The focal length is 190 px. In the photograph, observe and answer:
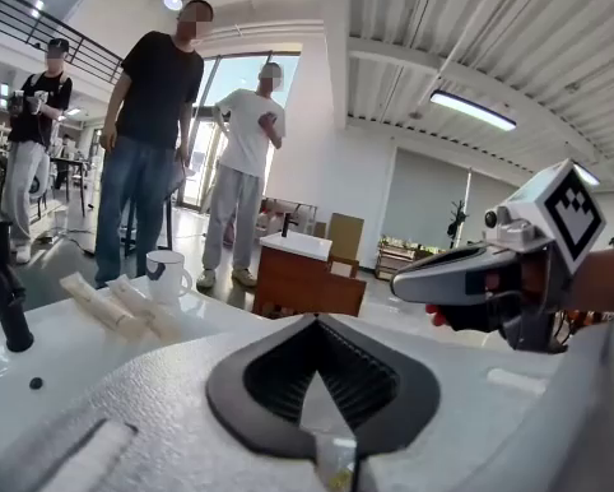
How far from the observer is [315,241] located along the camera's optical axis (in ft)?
4.81

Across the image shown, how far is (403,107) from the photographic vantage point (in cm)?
235.5

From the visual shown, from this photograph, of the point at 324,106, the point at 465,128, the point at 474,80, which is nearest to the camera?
the point at 474,80

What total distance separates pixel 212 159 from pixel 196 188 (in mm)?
777

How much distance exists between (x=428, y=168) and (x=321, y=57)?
3271mm

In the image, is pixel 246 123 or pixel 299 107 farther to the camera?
pixel 299 107

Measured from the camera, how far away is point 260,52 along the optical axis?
3.33 meters

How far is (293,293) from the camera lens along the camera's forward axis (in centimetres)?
116.2

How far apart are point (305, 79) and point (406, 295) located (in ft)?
14.77

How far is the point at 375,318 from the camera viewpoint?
203.4cm

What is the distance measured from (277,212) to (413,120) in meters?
2.96

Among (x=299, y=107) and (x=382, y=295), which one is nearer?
(x=382, y=295)

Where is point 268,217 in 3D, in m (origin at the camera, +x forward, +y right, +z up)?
(3.319, -0.685, 0.495)

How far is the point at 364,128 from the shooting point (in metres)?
3.14

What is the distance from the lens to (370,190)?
3.39 m

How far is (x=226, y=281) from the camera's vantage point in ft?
5.10

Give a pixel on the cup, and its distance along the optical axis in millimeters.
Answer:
(166, 275), 334 millimeters

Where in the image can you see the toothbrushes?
[112,314]

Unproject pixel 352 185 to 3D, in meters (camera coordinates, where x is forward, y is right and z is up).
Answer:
(3.407, 0.844, 1.128)
